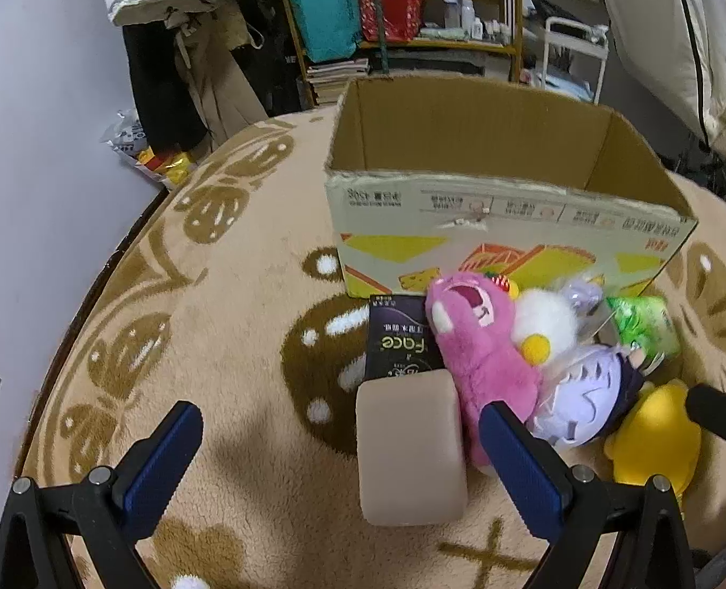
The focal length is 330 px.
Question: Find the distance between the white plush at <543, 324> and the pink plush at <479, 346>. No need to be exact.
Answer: About 5 centimetres

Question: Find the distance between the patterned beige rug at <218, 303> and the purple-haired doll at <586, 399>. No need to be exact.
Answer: About 27 centimetres

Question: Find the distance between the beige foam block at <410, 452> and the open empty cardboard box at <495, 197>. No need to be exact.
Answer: About 13 centimetres

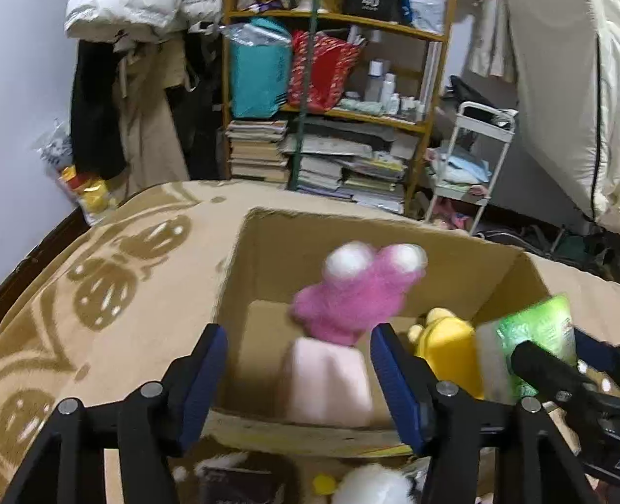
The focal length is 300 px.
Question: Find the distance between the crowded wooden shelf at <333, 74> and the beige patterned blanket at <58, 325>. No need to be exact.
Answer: About 92 centimetres

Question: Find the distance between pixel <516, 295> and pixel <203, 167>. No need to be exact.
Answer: About 109 centimetres

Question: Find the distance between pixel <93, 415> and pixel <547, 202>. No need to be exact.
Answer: About 174 centimetres

